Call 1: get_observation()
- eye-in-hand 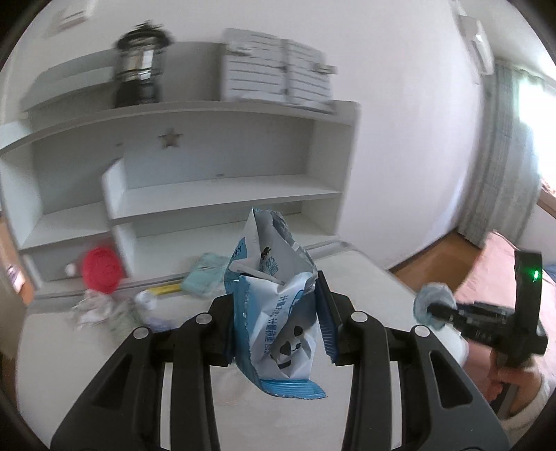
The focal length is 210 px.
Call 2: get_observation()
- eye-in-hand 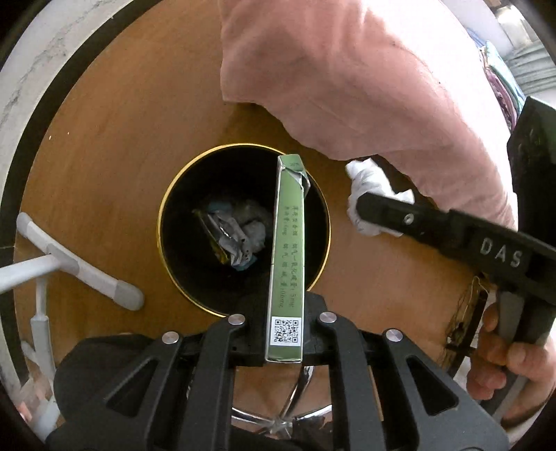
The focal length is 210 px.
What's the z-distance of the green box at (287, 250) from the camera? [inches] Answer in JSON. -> {"estimate_in": 3.2}
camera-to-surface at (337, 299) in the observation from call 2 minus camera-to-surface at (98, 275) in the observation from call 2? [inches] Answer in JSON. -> {"estimate_in": 7.1}
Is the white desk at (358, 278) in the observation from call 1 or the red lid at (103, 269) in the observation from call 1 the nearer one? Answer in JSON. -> {"estimate": "red lid"}
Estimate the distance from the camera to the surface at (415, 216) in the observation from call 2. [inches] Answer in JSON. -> {"estimate_in": 3.7}
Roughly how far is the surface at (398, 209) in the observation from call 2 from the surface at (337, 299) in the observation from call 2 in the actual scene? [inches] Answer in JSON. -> {"estimate_in": 19.9}
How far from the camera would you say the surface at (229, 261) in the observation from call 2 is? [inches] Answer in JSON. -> {"estimate_in": 17.9}
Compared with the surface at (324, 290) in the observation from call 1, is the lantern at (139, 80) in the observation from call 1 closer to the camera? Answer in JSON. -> {"estimate": false}
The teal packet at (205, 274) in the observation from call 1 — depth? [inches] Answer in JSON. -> {"estimate_in": 14.0}
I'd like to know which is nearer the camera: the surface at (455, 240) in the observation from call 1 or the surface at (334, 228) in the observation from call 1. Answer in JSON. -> {"estimate": "surface at (334, 228) in the observation from call 1"}
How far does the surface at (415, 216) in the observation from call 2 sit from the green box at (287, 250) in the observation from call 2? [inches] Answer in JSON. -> {"estimate_in": 2.8}
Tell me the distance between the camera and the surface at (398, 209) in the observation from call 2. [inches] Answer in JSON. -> {"estimate_in": 4.1}
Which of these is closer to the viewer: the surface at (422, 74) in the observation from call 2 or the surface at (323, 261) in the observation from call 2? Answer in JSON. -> {"estimate": "surface at (422, 74) in the observation from call 2"}
